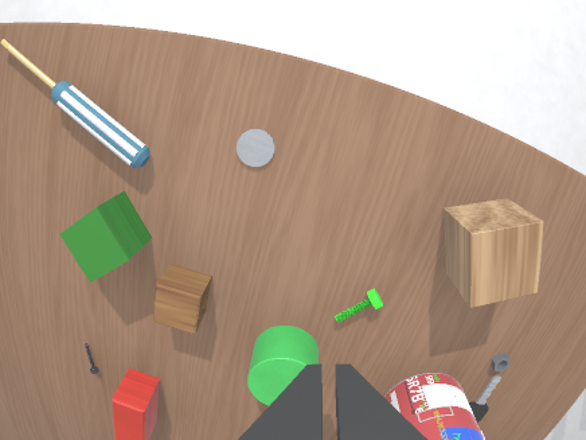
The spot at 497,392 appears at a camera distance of 24.1 cm.
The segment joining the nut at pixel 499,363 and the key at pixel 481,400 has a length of 3.7 cm.
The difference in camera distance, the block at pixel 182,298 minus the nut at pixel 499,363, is -3.8 cm.
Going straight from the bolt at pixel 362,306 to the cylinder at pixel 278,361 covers 5.9 cm.
